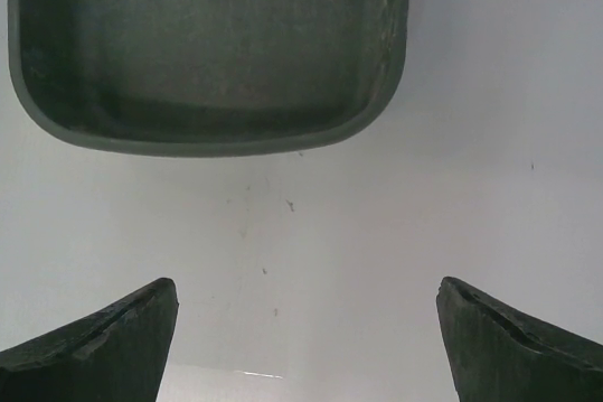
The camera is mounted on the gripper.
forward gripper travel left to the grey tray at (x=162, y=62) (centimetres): 23.3
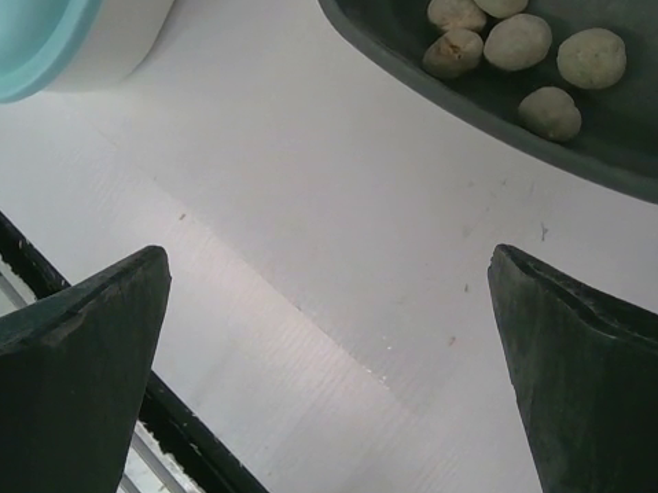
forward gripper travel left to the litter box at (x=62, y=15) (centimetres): 18.3
